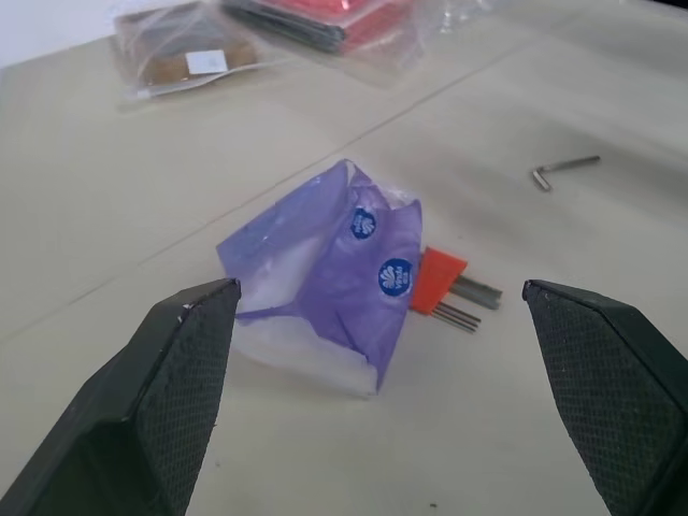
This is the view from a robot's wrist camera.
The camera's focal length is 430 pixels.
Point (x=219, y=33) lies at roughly 475 millimeters from the camera.
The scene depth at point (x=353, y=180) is 265 millimeters.
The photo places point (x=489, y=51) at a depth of 496 millimeters.
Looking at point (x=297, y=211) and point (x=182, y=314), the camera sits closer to point (x=182, y=314).
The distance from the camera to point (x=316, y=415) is 217 millimeters.
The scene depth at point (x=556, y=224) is 311 millimeters.
